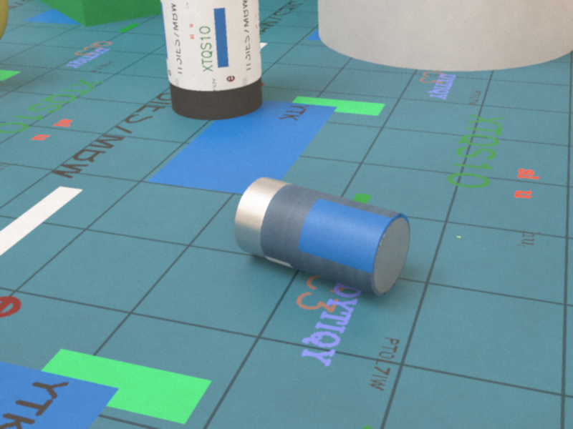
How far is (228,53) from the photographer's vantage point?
35.1 cm

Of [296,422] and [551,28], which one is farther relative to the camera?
[551,28]

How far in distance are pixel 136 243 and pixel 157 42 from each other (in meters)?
0.259

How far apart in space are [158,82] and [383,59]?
12.8 centimetres

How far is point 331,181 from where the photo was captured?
11.88 inches

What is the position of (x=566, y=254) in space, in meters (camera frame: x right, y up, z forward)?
(0.092, -0.013, 0.249)

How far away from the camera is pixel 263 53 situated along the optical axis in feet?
1.510

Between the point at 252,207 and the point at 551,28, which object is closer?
the point at 252,207

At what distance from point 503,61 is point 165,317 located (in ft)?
0.906

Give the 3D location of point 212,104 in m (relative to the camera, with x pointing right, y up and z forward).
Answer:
(-0.035, 0.053, 0.361)

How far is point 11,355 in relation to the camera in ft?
0.690

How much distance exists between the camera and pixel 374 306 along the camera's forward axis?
0.743 ft

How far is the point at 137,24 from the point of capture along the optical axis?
53.1 centimetres

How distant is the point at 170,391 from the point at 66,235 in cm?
9.6

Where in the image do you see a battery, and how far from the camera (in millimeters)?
(323,234), 224 millimeters

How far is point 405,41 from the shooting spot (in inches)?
16.58

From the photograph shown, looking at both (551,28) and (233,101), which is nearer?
(233,101)

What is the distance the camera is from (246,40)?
0.354 meters
